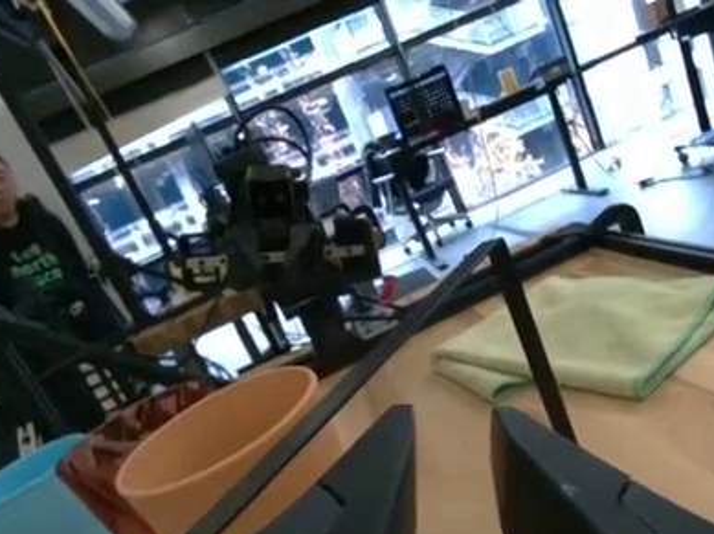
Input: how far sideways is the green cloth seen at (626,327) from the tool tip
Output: Just about 0.18 m right.
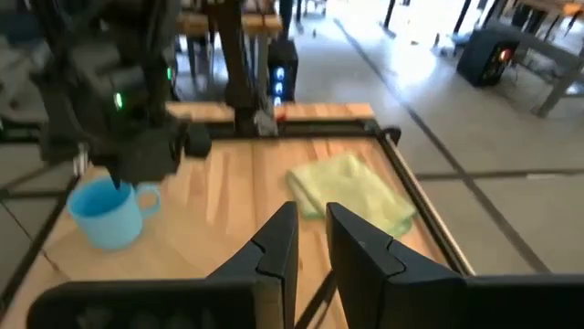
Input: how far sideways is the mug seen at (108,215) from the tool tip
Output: Just about 0.27 m left.
